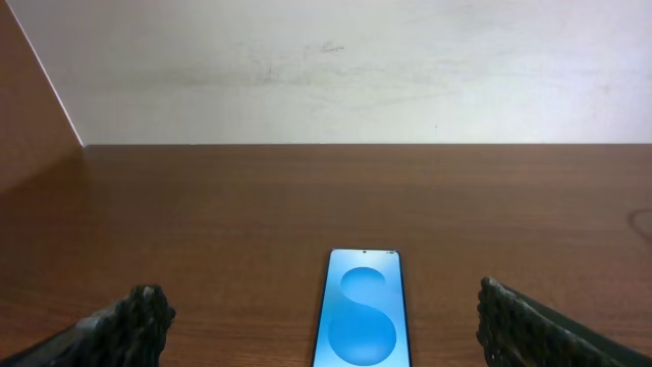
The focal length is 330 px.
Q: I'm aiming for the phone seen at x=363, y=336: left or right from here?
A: right
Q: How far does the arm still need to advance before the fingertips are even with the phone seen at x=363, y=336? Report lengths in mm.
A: 115
